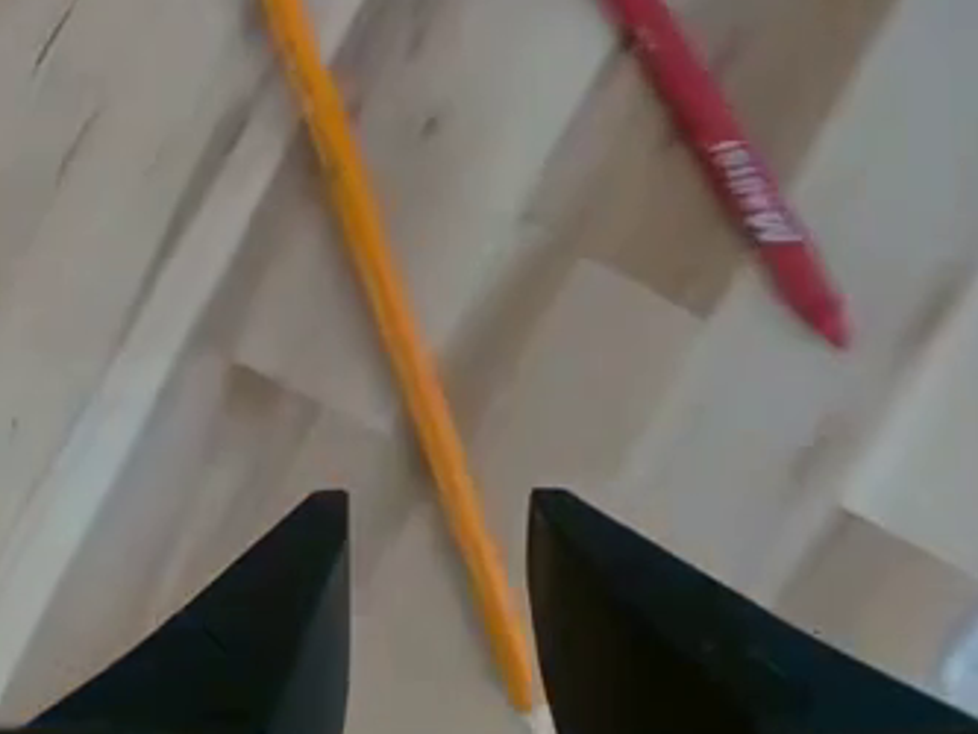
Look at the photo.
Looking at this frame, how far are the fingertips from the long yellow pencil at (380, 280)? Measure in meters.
approx. 0.081 m

